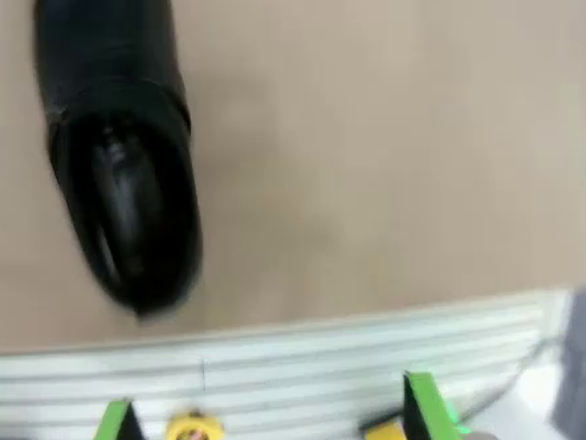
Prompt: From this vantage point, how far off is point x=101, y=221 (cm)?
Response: 23.0

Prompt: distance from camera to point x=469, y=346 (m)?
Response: 0.598

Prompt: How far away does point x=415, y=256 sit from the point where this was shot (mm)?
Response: 389

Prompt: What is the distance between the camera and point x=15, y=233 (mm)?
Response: 298

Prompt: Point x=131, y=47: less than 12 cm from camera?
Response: No

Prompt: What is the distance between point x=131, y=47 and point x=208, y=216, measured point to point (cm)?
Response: 13.9

